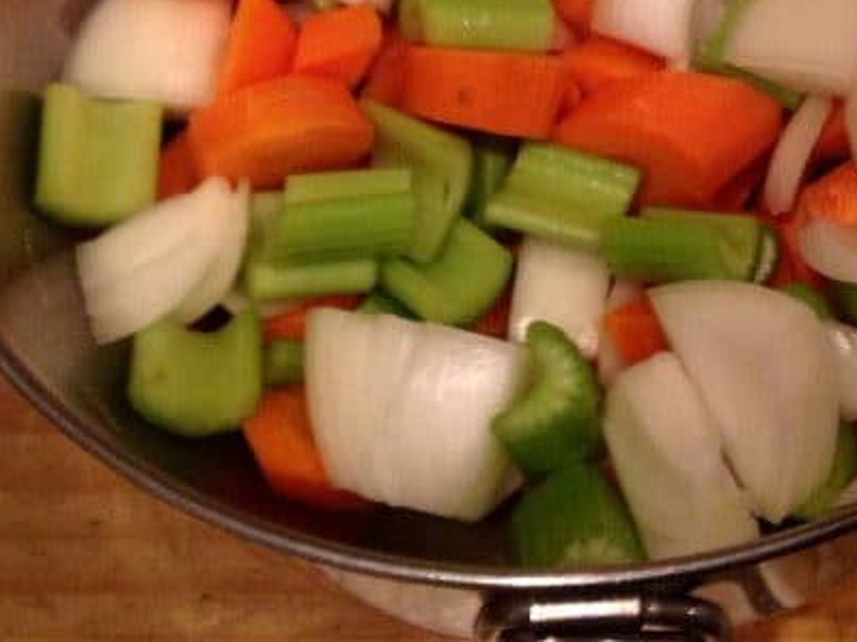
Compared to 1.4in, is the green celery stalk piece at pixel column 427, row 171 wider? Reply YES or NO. NO.
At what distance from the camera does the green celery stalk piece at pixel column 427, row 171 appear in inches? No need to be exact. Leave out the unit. 16
